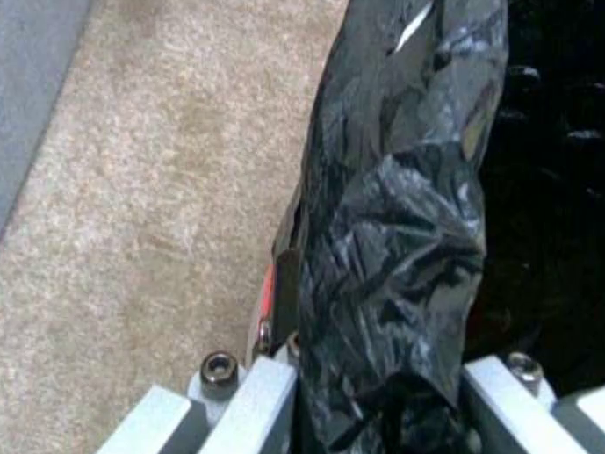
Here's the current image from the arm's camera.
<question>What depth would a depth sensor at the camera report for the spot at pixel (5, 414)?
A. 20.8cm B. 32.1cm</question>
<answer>B</answer>
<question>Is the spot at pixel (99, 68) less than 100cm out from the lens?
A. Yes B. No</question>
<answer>A</answer>
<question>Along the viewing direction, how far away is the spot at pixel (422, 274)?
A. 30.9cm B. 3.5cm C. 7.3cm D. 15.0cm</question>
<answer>C</answer>
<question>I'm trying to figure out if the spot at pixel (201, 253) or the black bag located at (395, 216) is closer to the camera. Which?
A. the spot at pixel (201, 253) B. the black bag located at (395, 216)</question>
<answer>B</answer>
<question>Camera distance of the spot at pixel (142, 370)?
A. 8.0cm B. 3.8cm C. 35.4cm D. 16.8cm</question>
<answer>C</answer>
